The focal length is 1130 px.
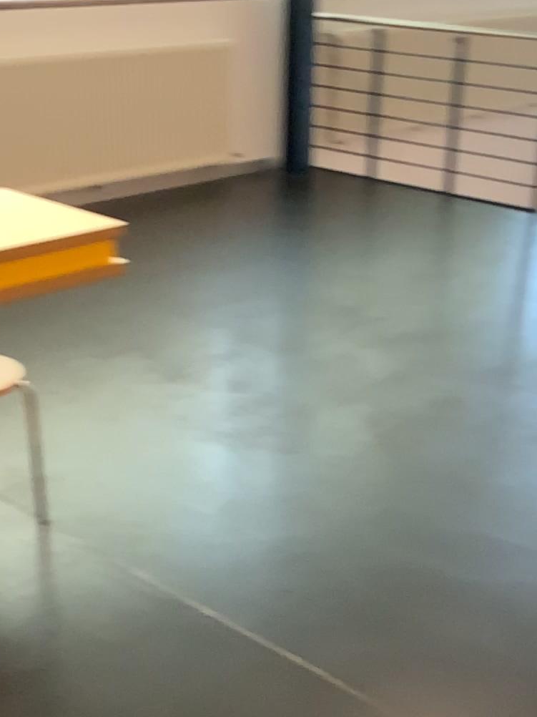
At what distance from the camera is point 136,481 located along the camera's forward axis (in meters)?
3.43

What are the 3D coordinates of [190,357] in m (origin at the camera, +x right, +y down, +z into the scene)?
(-0.30, 0.00, 4.43)

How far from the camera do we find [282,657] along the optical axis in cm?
259

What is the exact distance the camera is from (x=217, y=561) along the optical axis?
9.84 ft

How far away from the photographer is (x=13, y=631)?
2685mm

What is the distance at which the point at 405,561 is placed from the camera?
302cm

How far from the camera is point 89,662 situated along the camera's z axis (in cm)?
257

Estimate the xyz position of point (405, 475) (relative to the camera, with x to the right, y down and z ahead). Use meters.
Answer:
(0.43, 0.36, 3.51)

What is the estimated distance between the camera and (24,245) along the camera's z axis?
8.46 ft

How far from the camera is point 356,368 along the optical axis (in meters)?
4.38

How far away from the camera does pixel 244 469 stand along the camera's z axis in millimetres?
3520
